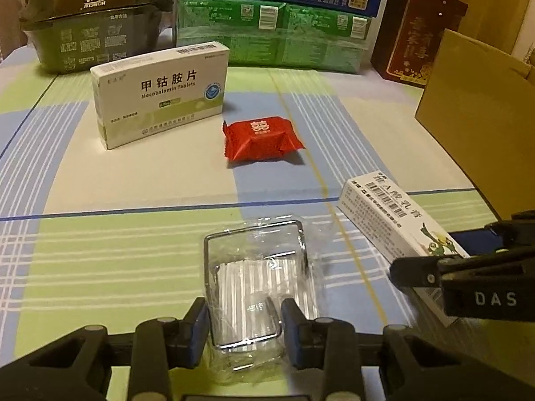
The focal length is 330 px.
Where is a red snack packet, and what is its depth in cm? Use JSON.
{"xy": [262, 138], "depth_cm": 25.9}
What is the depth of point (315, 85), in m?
0.394
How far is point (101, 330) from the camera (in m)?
0.091
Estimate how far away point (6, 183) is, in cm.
22.6
